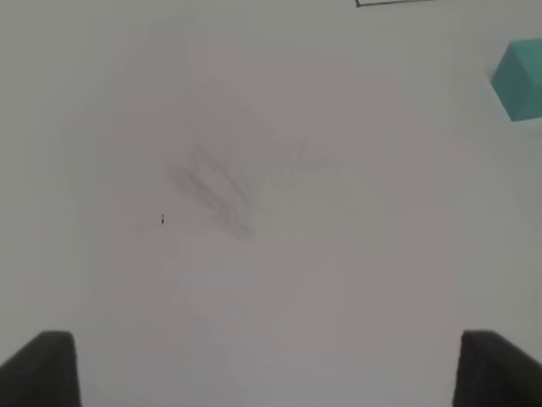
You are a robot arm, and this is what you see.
Looking at the point at [508, 130] and the point at [156, 360], what sits nearer the lens is the point at [156, 360].
The point at [464, 388] and the point at [164, 252] differ in depth, and the closer of them is the point at [464, 388].
Seen from the camera, the point at [428, 28] lies further off than the point at [246, 366] by about 17cm.
The camera sees the point at [435, 313] at a depth of 39cm.
